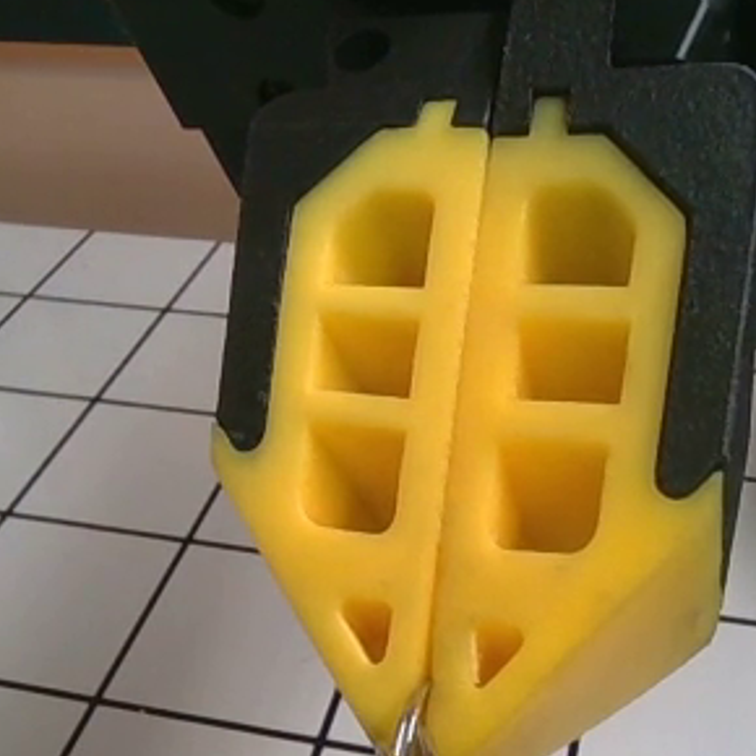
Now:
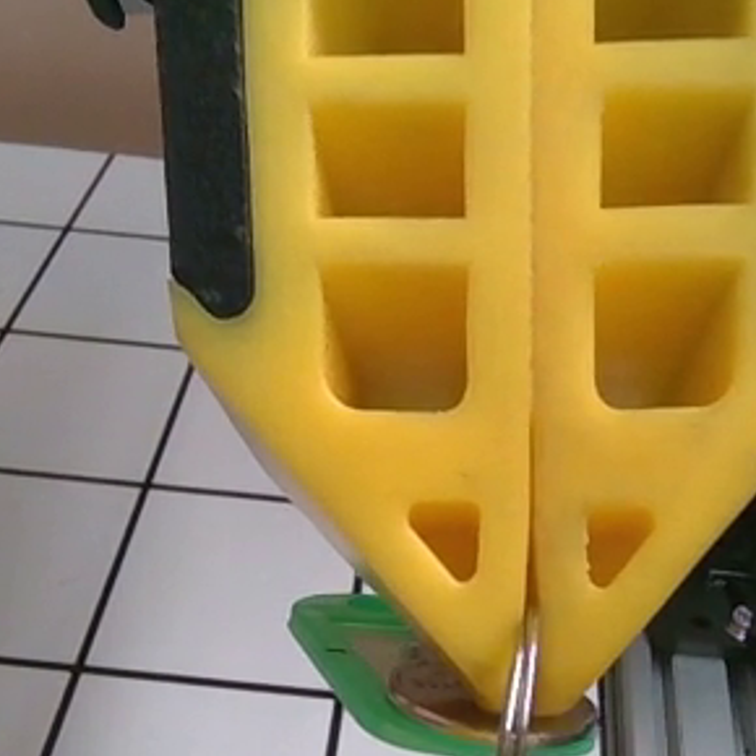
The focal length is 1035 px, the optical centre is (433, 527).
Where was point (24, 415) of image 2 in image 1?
hidden
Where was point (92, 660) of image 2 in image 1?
[332, 735]
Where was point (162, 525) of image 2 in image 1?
hidden
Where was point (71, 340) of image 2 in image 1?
hidden
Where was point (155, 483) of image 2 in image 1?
hidden
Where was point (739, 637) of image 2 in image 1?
out of view
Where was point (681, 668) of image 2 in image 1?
out of view
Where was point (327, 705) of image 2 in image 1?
out of view
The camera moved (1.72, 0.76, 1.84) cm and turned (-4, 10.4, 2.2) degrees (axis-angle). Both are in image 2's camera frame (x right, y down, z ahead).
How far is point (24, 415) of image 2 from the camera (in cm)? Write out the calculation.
Same point in image 1: hidden, so can't triangulate
Depth by eye ≈ 48.2 cm
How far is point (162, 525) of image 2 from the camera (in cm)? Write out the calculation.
Same point in image 1: hidden, so can't triangulate
Depth by eye ≈ 44.2 cm
